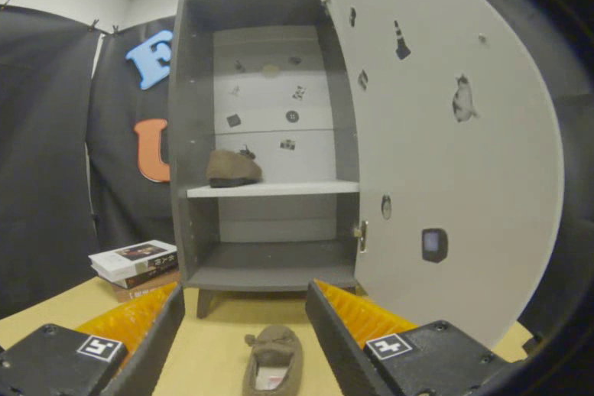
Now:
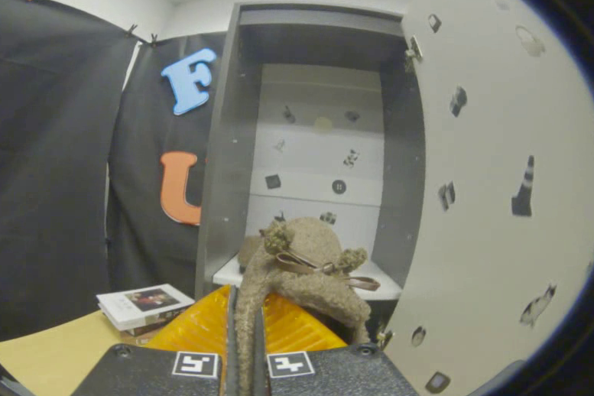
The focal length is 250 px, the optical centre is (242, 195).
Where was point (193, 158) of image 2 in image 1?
[163, 123]
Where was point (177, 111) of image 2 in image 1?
[144, 86]
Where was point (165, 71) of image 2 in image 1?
[129, 54]
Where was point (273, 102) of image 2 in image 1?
[225, 59]
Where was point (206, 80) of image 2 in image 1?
[167, 56]
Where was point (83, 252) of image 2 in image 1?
[73, 228]
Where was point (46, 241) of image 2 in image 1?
[37, 221]
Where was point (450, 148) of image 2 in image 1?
[359, 49]
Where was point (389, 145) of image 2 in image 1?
[331, 79]
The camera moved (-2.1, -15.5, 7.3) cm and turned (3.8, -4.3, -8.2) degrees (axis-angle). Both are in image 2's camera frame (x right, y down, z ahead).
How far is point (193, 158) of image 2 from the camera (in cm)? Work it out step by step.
Match in image 1: (163, 123)
Lens distortion: too large to triangulate
Depth by eye ≈ 92.7 cm
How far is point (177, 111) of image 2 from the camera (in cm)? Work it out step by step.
Match in image 1: (144, 86)
Lens distortion: too large to triangulate
Depth by eye ≈ 100.1 cm
